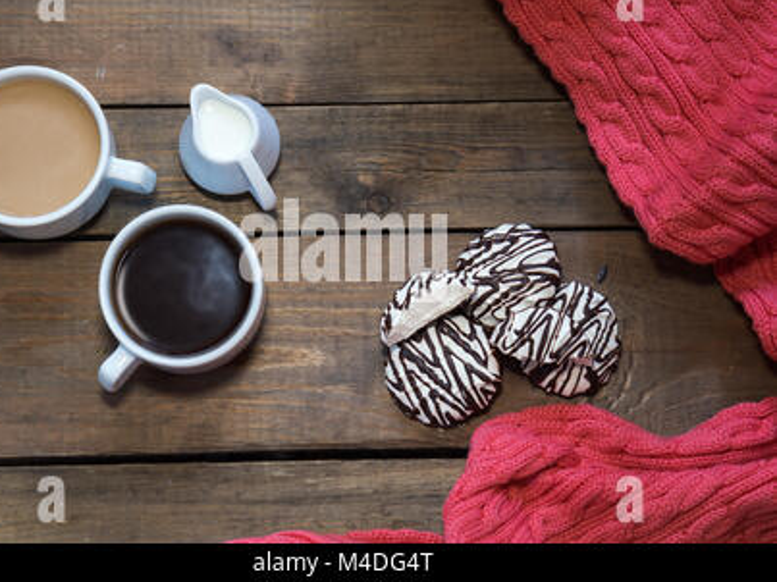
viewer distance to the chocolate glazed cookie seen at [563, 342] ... 0.664 m
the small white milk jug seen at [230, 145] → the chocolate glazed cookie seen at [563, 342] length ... 0.195 m
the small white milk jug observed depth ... 0.673 m
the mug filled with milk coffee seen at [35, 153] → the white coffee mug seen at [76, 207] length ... 0.039 m
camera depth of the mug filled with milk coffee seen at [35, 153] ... 0.666 m
